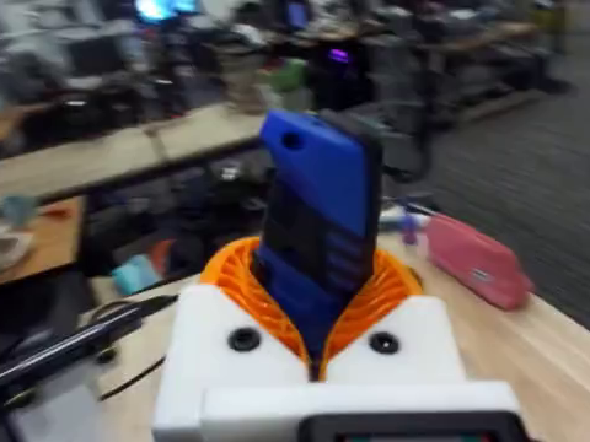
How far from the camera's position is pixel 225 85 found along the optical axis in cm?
239.2

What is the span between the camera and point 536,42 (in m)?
4.78

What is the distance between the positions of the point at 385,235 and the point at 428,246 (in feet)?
0.46

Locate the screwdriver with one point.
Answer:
(317, 233)

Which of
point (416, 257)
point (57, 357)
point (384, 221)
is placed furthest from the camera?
point (384, 221)

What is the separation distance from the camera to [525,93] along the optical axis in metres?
4.73

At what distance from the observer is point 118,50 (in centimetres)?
452.5

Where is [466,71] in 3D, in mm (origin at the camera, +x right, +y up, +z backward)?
(1718, 1498, -4444)

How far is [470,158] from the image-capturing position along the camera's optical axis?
3.65 meters

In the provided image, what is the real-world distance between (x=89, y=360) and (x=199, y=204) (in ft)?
7.74

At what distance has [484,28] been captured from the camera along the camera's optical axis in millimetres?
4283

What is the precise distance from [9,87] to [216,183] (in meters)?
2.50

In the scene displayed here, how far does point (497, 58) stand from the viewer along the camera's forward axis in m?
4.55

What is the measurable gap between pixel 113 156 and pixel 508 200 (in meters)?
2.44

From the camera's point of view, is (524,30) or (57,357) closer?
(57,357)

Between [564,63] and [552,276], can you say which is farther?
[564,63]

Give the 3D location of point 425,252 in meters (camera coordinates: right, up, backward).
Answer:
(0.270, -0.065, -0.922)

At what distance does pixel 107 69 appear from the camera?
451.3 cm
